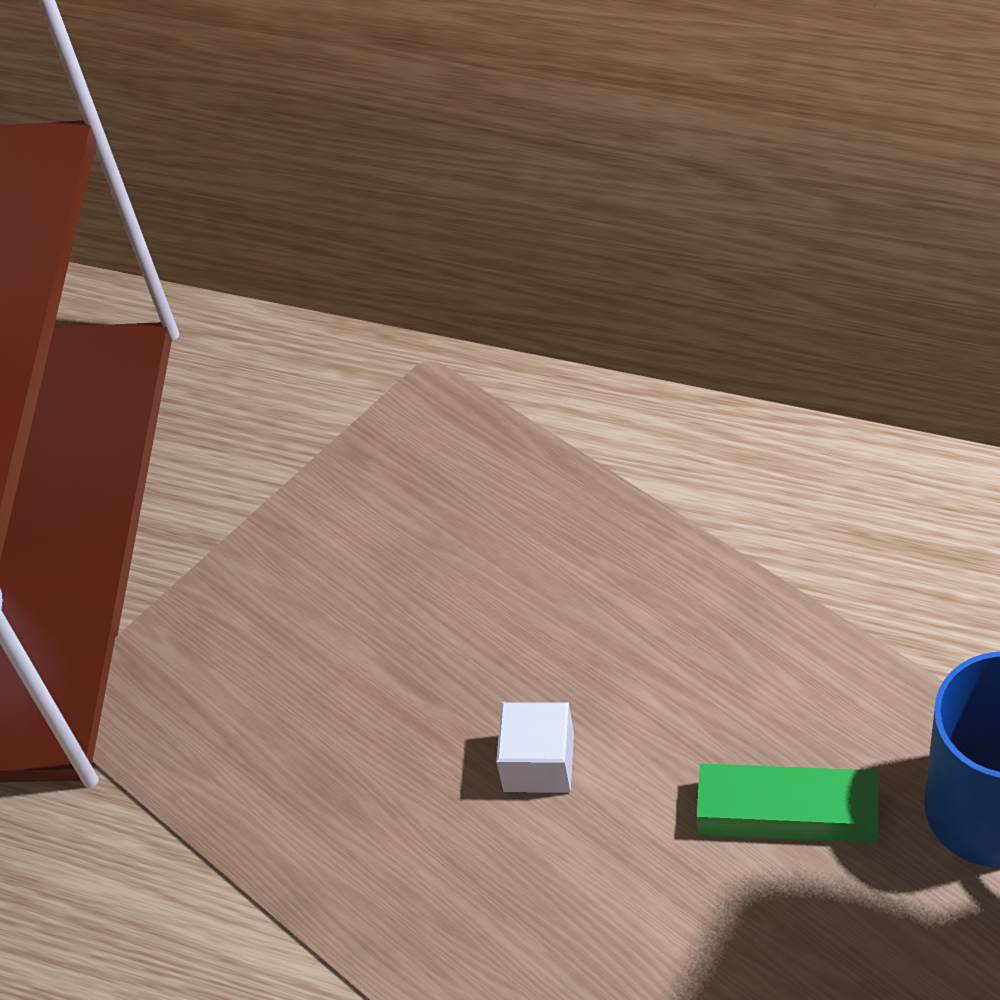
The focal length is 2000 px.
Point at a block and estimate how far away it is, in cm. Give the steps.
Pixel: (788, 802)
Edges: (698, 798), (877, 806)
Size in pixels = sqrt((877 - 698)**2 + (806 - 798)**2) = 179 px
Real size ~ 9.5 cm
Distance from the camera = focal length * real size / size in pixels = 2000 * 9.5 / 179 = 106.1 cm
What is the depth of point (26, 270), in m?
1.14
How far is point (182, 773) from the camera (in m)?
1.16
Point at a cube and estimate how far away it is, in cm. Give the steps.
Pixel: (535, 747)
Edges: (534, 791), (536, 702)
Size in pixels = sqrt((536 - 534)**2 + (791 - 702)**2) = 89 px
Real size ~ 5.0 cm
Distance from the camera = focal length * real size / size in pixels = 2000 * 5.0 / 89 = 112.4 cm
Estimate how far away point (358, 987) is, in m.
1.07
